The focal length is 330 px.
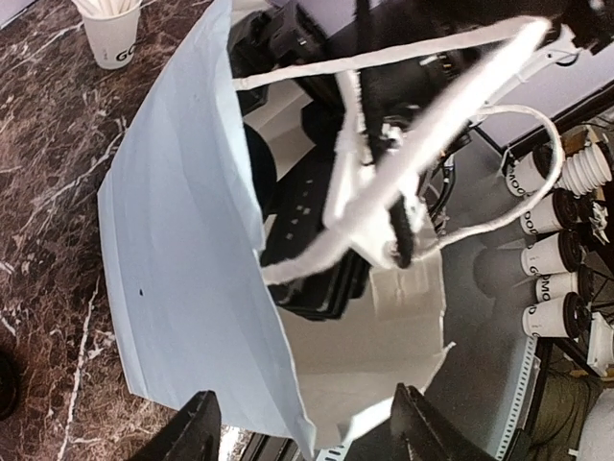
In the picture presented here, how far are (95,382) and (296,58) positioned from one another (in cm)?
36.5

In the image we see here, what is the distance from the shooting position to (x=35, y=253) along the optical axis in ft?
0.98

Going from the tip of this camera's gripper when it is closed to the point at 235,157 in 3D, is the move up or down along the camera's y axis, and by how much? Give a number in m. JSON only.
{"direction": "up", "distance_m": 0.079}

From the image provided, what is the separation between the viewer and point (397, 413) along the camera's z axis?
0.08m

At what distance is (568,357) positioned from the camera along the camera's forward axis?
592 mm

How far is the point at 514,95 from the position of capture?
0.55 metres

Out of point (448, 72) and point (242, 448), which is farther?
point (242, 448)

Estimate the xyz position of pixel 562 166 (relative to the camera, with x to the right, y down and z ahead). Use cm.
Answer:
(56.2, -13.9, 53.6)

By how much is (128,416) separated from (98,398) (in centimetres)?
3.9

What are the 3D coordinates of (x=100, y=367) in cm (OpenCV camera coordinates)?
(-21.8, 14.8, 29.5)

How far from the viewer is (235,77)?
12.1 cm

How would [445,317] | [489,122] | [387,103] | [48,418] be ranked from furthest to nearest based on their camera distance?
1. [489,122]
2. [445,317]
3. [48,418]
4. [387,103]

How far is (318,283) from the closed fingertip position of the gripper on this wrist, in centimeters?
3.9

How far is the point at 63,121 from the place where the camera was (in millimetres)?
348

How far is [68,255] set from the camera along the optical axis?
1.031 ft

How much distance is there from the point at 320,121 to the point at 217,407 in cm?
12.0

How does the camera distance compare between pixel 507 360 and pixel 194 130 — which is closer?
pixel 194 130

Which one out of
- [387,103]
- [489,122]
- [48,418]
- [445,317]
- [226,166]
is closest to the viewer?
[226,166]

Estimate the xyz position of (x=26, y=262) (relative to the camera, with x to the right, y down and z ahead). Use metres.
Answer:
(-0.317, 0.036, 0.291)

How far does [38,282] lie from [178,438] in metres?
0.35

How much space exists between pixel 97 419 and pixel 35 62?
0.51 metres

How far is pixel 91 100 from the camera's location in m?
0.37

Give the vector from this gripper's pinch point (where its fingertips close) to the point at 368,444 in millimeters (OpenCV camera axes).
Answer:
(91, 229, 279)

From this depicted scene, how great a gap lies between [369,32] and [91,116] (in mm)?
405

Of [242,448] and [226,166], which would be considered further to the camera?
[242,448]

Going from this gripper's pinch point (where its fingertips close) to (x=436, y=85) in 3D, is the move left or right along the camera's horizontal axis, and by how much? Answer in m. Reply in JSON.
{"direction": "right", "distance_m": 0.056}

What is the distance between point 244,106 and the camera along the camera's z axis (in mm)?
128
